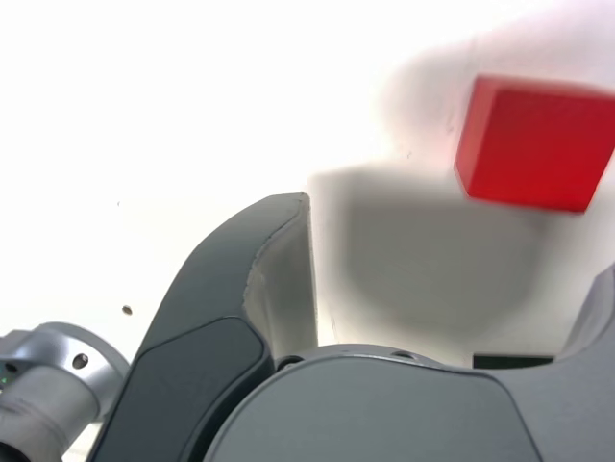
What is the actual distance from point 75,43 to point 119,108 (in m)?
0.04

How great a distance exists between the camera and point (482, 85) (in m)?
0.14

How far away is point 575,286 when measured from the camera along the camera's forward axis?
0.18 meters

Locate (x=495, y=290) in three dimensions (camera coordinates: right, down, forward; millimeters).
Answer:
(100, 31, 195)

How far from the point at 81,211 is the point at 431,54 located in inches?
8.71

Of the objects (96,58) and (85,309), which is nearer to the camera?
(96,58)

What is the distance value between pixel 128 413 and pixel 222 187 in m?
0.15

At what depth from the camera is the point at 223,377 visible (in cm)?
6.5

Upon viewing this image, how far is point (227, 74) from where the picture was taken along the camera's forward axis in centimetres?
17.7

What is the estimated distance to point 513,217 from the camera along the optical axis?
175 millimetres

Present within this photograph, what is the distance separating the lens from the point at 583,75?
0.14 meters

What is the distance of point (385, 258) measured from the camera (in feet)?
0.66

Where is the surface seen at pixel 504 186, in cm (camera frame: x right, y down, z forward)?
(7.3, -1.7, 13.6)

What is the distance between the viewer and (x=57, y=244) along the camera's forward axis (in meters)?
0.26

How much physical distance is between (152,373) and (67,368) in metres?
0.28

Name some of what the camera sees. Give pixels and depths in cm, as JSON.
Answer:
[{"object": "red cube", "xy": [535, 144], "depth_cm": 12.7}]

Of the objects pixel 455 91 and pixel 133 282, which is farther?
pixel 133 282

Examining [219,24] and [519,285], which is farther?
[519,285]
